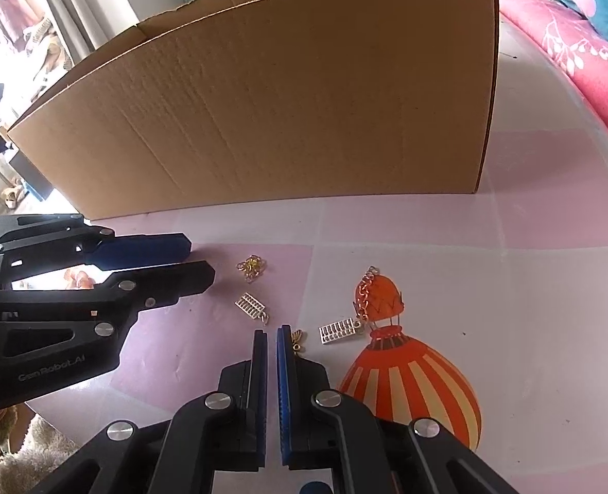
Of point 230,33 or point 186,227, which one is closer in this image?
point 230,33

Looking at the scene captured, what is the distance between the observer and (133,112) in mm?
130

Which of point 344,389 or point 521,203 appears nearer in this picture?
point 344,389

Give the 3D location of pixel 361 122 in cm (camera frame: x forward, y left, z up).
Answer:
(12.9, -2.6, 5.4)

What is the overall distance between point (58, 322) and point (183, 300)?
0.255 feet

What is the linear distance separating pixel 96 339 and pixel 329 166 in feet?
0.418

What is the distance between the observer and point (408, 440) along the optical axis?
0.062 metres

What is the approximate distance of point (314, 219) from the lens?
167 mm

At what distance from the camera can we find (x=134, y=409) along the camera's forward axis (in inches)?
4.92

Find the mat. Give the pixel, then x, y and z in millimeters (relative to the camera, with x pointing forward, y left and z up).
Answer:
(529, 312), at (111, -100, -27)

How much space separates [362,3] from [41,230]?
179 millimetres

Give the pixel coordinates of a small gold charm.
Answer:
(298, 337)

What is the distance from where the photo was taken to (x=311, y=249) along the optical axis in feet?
0.516

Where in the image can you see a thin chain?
[364,297]

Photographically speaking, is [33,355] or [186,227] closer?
[33,355]

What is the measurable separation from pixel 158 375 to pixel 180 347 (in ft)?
0.062

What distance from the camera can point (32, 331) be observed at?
72 millimetres

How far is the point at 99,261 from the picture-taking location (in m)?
0.134

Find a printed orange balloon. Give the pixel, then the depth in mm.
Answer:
(411, 385), 109 mm

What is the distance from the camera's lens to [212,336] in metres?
0.141

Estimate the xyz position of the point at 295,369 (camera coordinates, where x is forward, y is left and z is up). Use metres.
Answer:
(0.090, 0.002, -0.037)
